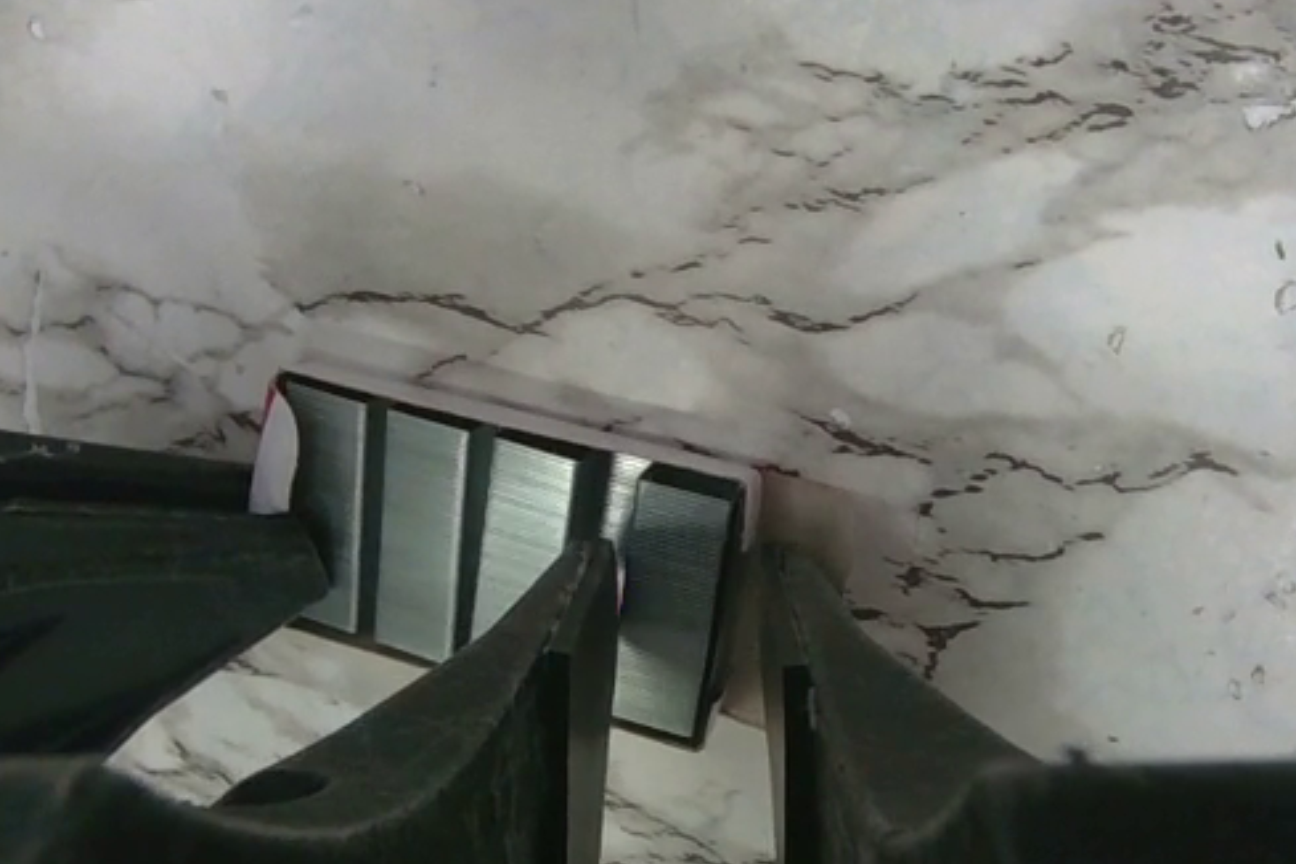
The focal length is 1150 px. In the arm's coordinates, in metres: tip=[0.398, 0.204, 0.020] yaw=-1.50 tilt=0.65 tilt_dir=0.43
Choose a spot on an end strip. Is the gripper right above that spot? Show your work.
End strip: pixel (677, 637)
Spot straight below the gripper: (692, 565)
Gap right in the image ≈ -0.002 m
Gap up in the image ≈ -0.010 m
Image right, in the arm's axes = (cos(yaw), sin(yaw)) = (cos(-1.50), sin(-1.50)) = (0.071, -0.997)
Image up, in the arm's axes = (-sin(yaw), cos(yaw)) = (0.997, 0.071)
Move = gap right · image right + gap up · image up = -0.002 · (0.071, -0.997) + (-0.010) · (0.997, 0.071) = (-0.010, 0.001) m
Target = tip + move = (0.398, 0.204) + (-0.010, 0.001) = (0.388, 0.205) m
Distance to move = √((-0.010)² + 0.001²) = 0.010 m
Lined up (within 0.02 m)? 0.010 < 0.02, so yes
